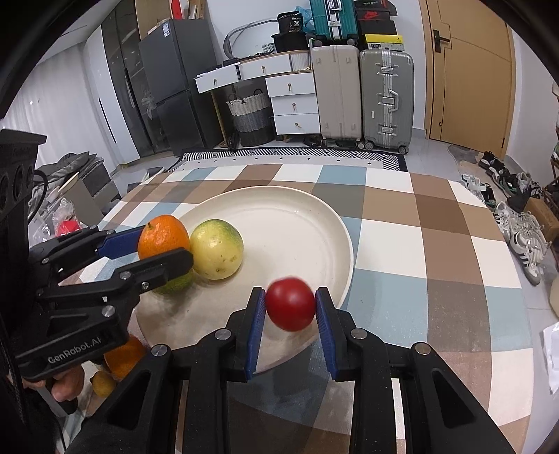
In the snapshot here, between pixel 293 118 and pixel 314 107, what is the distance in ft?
0.59

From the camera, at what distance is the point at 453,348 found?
0.352 feet

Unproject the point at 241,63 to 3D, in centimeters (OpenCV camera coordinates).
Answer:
(-34.3, -128.1, 110.8)

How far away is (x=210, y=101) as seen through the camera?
60.43 inches

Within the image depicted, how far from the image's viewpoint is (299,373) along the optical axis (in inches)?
4.81

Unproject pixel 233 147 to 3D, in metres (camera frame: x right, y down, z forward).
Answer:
(-0.485, -0.823, 1.686)

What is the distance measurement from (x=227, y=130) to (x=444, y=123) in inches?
78.90

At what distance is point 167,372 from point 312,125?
1.60 meters

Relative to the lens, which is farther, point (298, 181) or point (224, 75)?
point (224, 75)

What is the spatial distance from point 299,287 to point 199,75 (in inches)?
74.35

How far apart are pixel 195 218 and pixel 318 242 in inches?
5.58

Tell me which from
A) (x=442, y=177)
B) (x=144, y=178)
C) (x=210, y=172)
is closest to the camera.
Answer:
(x=210, y=172)

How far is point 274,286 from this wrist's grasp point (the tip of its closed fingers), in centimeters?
2.4

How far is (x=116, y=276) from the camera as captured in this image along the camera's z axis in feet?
0.28

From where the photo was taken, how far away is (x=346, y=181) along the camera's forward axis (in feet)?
0.87

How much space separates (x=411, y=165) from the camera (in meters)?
1.14

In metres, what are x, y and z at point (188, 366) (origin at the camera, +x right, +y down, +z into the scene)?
(-0.038, 0.047, 0.064)

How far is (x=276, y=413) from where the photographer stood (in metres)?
0.10

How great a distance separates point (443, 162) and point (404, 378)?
1.63 metres

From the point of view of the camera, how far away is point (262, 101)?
141.1 centimetres

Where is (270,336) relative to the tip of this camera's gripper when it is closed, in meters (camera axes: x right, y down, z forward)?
(-0.015, 0.030, 0.011)

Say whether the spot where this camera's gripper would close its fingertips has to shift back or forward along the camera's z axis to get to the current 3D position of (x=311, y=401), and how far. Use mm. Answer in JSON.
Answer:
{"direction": "back", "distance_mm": 22}

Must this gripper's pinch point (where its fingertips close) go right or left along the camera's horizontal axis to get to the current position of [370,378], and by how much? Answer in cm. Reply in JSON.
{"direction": "right", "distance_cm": 2.5}

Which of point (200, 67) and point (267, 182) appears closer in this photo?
point (267, 182)

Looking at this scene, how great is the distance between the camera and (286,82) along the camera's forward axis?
3.806ft

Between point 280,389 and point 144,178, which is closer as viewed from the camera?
point 280,389

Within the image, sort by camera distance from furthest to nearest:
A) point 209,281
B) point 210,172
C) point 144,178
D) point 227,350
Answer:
point 144,178 > point 210,172 > point 209,281 > point 227,350
